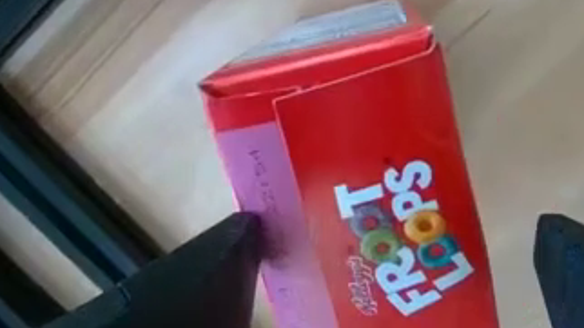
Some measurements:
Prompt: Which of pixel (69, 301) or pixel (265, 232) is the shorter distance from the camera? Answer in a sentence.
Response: Weighing pixel (69, 301) against pixel (265, 232) for camera distance, the nearer is pixel (265, 232).

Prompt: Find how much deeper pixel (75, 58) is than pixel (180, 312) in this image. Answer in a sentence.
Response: Pixel (75, 58) sits deeper in the scene than pixel (180, 312), by 6.1 inches.

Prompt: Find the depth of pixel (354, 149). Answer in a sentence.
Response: The photo places pixel (354, 149) at a depth of 3.8 inches.

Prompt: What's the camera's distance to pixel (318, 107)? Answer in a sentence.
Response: The photo places pixel (318, 107) at a depth of 3.8 inches.

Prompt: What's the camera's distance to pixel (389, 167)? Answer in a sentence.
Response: The distance from the camera to pixel (389, 167) is 3.8 inches.

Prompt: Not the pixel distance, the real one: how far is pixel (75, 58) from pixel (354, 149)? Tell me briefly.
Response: Straight-line distance, pixel (75, 58) to pixel (354, 149): 6.4 inches.

